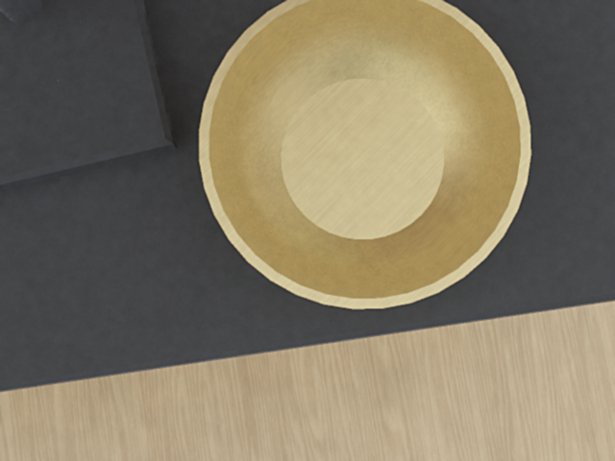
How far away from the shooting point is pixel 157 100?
440 mm

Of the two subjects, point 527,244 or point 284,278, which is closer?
point 284,278

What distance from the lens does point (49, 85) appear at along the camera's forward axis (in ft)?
1.448

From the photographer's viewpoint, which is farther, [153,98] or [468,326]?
[468,326]

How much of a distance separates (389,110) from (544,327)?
2.330ft

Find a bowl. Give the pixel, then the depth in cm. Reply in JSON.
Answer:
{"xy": [364, 148], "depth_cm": 44.8}

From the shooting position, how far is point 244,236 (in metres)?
0.421

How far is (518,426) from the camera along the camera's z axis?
44.14 inches

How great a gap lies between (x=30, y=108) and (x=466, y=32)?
141 mm

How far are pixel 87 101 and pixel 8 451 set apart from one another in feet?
2.438

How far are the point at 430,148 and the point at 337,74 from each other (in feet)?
0.128

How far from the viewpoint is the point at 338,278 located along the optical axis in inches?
16.97

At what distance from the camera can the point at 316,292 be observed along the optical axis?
0.413 meters

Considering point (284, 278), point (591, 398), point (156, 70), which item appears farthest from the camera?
point (591, 398)

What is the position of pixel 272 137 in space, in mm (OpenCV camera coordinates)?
(-11, -30, 447)

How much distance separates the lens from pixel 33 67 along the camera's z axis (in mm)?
442

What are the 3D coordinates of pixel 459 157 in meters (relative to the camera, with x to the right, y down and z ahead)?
(0.049, -0.024, 0.444)

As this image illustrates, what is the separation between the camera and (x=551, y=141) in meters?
0.451
